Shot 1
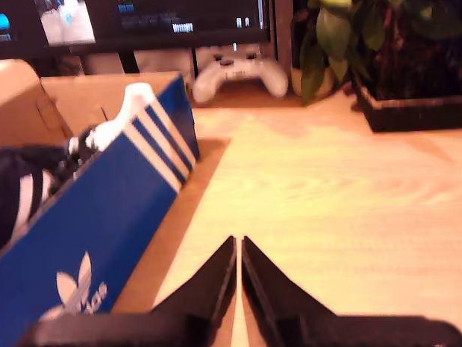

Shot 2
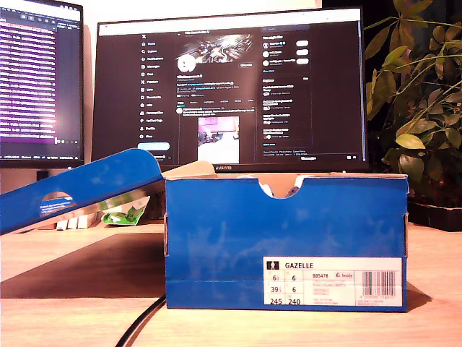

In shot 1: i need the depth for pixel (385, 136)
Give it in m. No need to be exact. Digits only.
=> 0.42
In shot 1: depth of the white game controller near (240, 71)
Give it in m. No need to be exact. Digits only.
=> 0.57
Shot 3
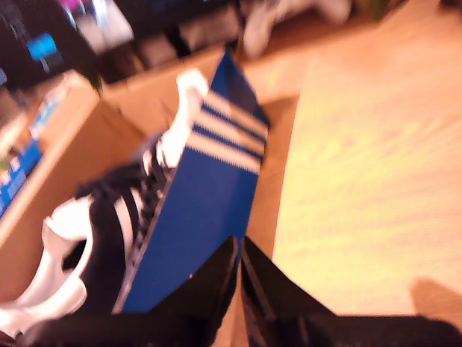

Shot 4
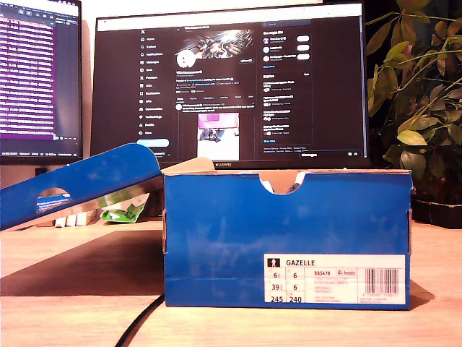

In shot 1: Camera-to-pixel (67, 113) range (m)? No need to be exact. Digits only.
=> 0.45
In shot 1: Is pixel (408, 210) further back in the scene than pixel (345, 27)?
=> no
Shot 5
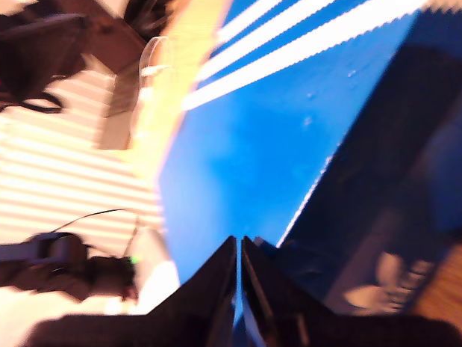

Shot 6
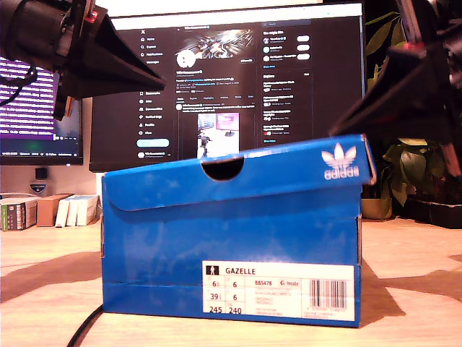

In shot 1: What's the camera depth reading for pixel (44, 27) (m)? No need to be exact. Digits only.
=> 0.50
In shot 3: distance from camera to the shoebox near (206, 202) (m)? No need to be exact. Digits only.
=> 0.28
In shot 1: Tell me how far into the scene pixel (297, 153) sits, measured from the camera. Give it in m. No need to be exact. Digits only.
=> 0.42
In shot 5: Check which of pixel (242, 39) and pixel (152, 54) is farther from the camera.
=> pixel (152, 54)
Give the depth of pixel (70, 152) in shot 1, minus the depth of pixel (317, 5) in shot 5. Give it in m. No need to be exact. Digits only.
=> 0.14
